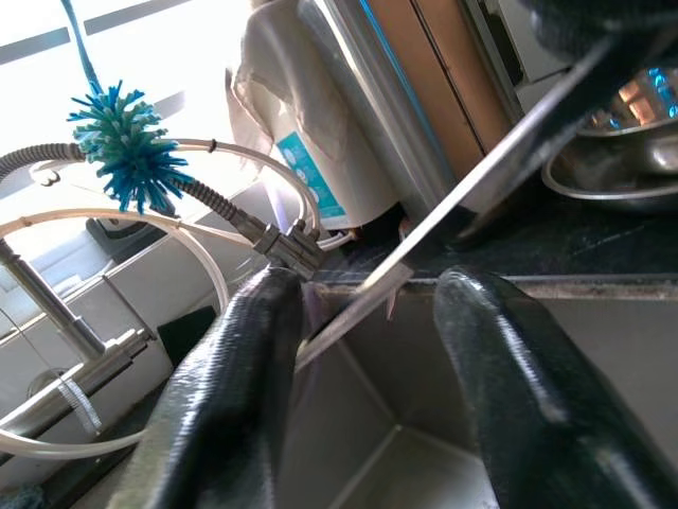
The spot at pixel (158, 299) sits 45 centimeters from the camera.
The distance from the spot at pixel (323, 212) to the spot at pixel (501, 338) is 43 centimeters.
The depth of the spot at pixel (301, 109) is 40 centimeters.
As the crow flies, the spot at pixel (101, 358) to the spot at pixel (158, 299) is 9 centimeters.
Between the spot at pixel (386, 161) and the spot at pixel (532, 281), the nearer to the camera turns out to be the spot at pixel (532, 281).
The spot at pixel (386, 161) and the spot at pixel (301, 109) are 10 centimeters apart.
